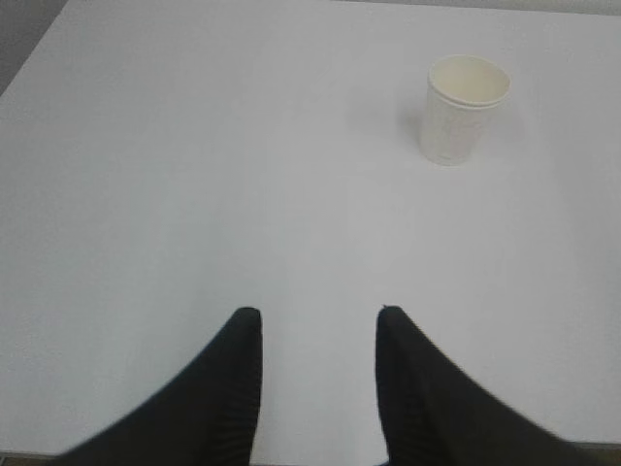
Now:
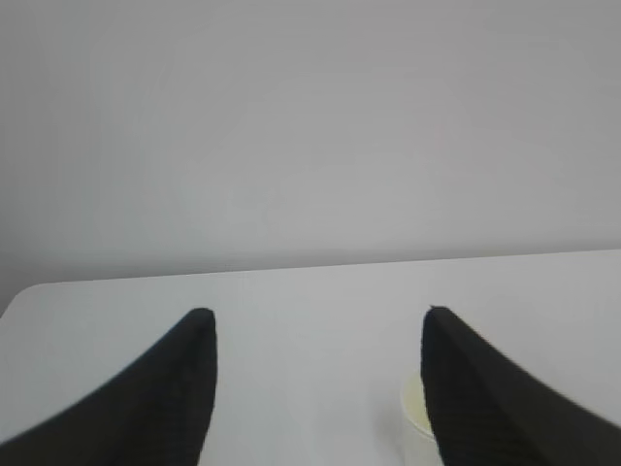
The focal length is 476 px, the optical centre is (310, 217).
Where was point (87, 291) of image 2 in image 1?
out of view
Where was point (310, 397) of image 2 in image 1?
[346, 92]
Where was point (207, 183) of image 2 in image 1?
out of view
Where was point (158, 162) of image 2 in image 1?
out of view
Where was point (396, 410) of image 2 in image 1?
[420, 108]
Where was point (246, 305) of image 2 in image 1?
[292, 21]
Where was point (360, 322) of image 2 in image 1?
[398, 45]
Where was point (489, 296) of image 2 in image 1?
[527, 36]
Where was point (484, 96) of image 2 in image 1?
out of view
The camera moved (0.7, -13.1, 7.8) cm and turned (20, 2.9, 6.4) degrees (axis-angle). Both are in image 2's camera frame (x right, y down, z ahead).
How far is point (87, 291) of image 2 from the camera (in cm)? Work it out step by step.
Match in image 1: out of view, so can't triangulate
Depth by eye ≈ 62.7 cm
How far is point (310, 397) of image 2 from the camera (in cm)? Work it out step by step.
Match in image 1: (346, 92)
Lens distortion: small
With the camera's turn undone = (346, 92) rotated by (-20, -2.9, -6.4) degrees = (316, 259)
Shift in y = 259 - 397 = -138 px
Pixels from centre = 259 - 217 = 42 px
Depth = (focal length * move down - pixels from centre * move ahead) / shift = (476 * (-13.1) - 42 * 7.8) / (-138) = (-6235.6 - 327.6) / (-138) = -6563.2 / (-138) = 47.6 cm
